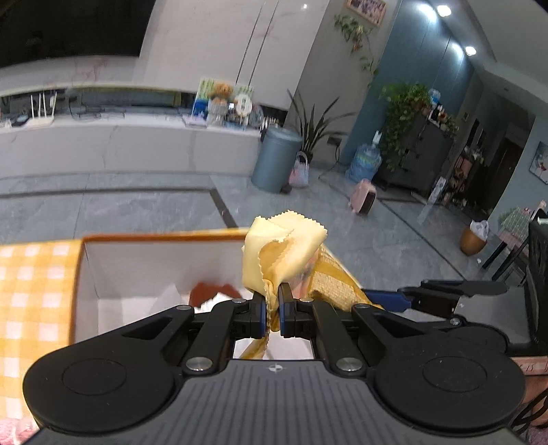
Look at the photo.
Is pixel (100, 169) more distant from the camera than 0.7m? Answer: Yes.
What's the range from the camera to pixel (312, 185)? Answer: Around 2.01m.
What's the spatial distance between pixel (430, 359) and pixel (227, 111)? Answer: Approximately 1.73m.
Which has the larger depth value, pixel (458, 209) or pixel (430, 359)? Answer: The farther one is pixel (458, 209).
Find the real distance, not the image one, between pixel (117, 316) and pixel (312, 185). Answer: 1.86m or so.
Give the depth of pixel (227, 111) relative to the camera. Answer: Maybe 1.54m.
